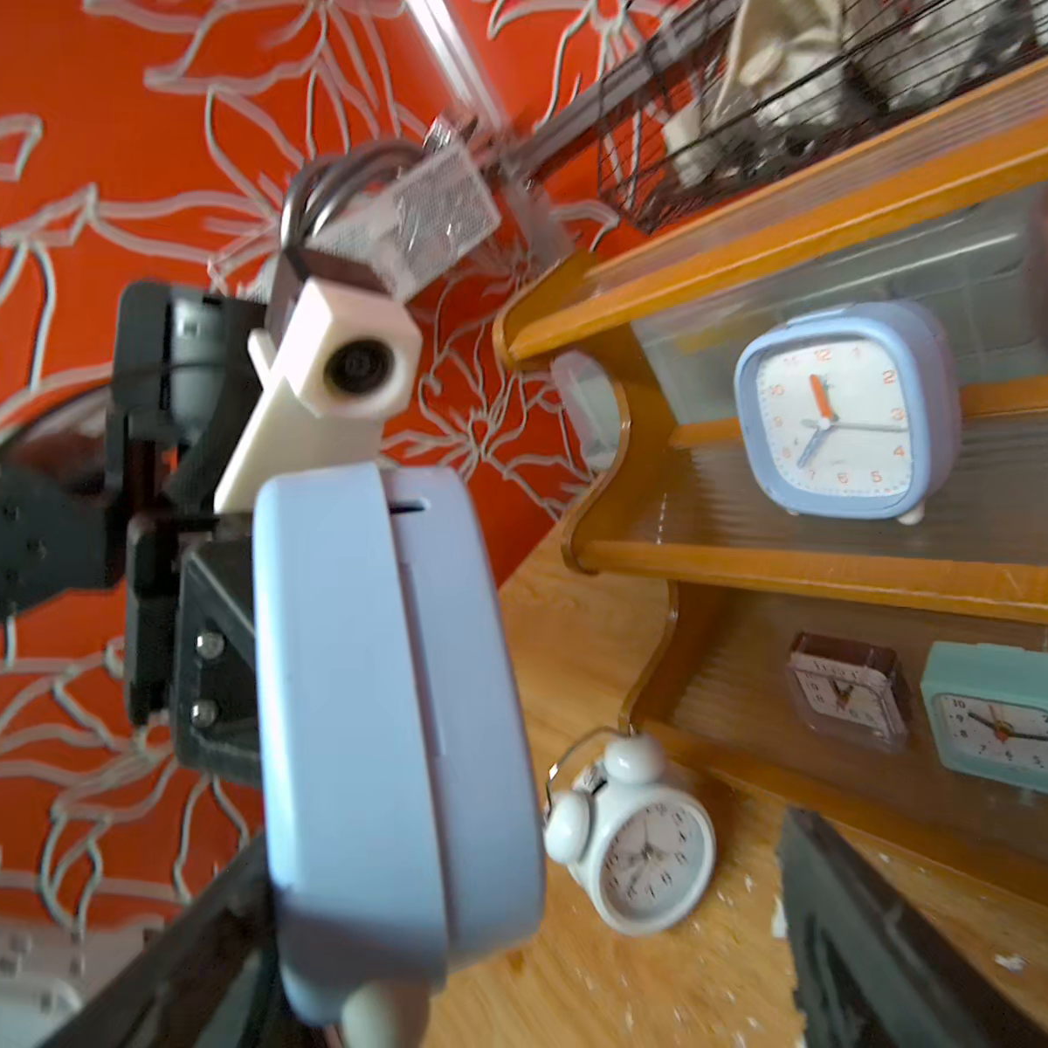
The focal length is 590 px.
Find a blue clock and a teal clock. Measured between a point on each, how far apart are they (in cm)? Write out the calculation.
Blue clock: at (850, 412), depth ≈ 27.4 cm
Teal clock: at (1001, 696), depth ≈ 27.5 cm
Gap across the image ≈ 14.3 cm
Depth gap = 27.5 - 27.4 = 0.1 cm
Total distance = √(gap across the image² + depth gap²) = √(14.3² + 0.1²) = 14.3 cm
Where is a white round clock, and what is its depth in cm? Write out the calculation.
Pixel: (628, 831)
Opposite edges: (575, 878), (691, 795)
Size in the image = √((691 - 575)² + (878 - 795)²) = 143 px
Actual size ≈ 7.8 cm
Depth = focal length · actual size / size in the image = 590 · 7.8 / 143 = 32.2 cm
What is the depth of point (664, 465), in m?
0.446
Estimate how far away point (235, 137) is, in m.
0.615
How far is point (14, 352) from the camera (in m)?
0.527
